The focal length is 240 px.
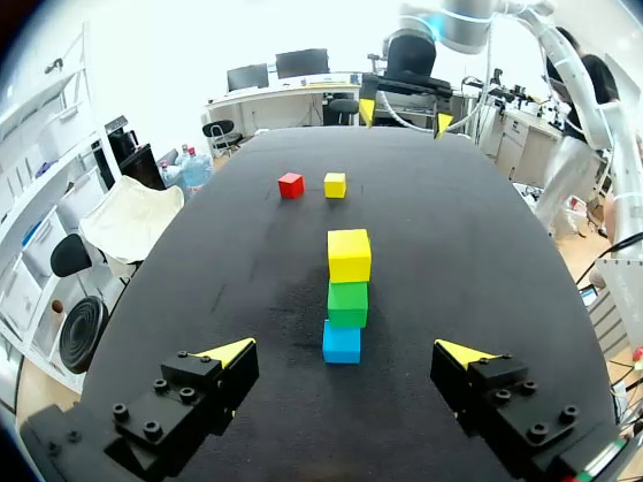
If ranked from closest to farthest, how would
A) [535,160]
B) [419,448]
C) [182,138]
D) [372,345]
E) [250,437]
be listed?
[419,448]
[250,437]
[372,345]
[535,160]
[182,138]

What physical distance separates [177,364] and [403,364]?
0.188 meters

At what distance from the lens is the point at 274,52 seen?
236.5 centimetres

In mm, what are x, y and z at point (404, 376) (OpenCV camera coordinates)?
(71, 119, 180)

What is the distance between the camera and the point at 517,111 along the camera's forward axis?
142.0 centimetres

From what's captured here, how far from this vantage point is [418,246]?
0.295m

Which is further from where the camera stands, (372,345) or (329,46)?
(329,46)

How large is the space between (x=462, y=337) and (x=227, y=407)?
0.220 m

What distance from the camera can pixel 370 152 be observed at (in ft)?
1.741

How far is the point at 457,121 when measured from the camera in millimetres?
2252

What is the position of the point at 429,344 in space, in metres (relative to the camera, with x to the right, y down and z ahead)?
(0.102, 0.098, 0.199)

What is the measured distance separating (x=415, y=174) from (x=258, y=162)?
35.3 cm

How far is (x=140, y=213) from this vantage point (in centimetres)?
113.9

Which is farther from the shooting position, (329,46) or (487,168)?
(329,46)

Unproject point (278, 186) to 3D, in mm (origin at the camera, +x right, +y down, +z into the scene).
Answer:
(-80, -100, 439)

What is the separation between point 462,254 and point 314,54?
3.003 meters

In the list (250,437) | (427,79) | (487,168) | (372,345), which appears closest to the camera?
(250,437)

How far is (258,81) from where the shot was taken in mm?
2583

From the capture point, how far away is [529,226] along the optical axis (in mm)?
307

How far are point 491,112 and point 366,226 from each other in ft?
7.807

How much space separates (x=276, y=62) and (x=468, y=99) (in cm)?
228.6

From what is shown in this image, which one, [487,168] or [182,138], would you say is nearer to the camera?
[487,168]

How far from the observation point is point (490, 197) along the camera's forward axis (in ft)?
1.224
